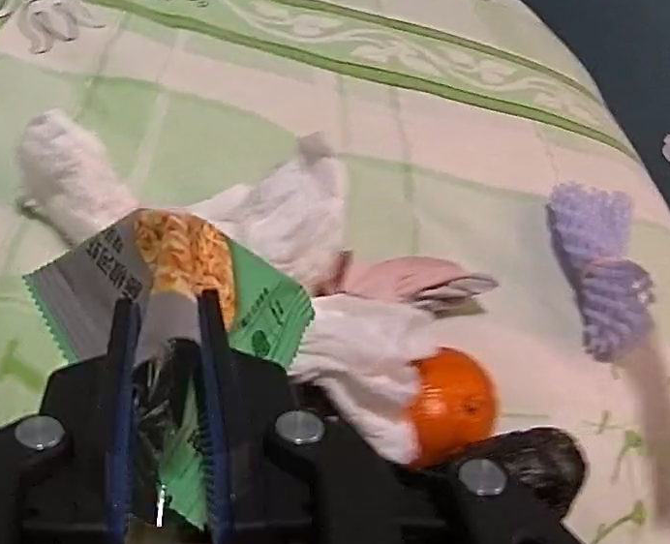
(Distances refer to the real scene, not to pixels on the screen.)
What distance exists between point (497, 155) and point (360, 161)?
116mm

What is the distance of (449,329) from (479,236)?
0.274 ft

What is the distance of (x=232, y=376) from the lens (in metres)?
0.095

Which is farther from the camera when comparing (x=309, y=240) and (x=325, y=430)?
(x=309, y=240)

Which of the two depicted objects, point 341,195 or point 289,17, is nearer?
point 341,195

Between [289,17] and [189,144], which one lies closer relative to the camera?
[189,144]

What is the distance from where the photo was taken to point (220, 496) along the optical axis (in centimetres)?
7.5

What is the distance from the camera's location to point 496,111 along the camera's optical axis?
1.515 ft

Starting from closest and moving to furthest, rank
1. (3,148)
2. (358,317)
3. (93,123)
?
(358,317), (3,148), (93,123)

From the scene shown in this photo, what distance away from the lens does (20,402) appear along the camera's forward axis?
0.204m

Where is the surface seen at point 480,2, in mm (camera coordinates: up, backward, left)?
(284, -602, -177)

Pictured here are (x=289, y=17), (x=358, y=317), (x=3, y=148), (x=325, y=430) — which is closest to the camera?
(x=325, y=430)

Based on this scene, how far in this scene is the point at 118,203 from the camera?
24.9 centimetres

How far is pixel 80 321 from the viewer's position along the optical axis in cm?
13.0

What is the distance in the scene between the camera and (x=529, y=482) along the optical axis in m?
0.202

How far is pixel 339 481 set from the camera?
0.249 feet

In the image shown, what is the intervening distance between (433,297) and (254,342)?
0.570 feet

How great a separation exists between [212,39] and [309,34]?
87mm

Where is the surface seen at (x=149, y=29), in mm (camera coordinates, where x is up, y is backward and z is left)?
(173, -385, 128)

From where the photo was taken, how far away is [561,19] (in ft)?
4.175

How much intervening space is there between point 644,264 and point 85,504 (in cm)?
42.3

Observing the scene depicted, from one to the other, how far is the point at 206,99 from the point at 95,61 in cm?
7.9

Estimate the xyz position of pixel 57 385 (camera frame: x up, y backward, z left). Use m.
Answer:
(-0.020, -0.089, 0.044)
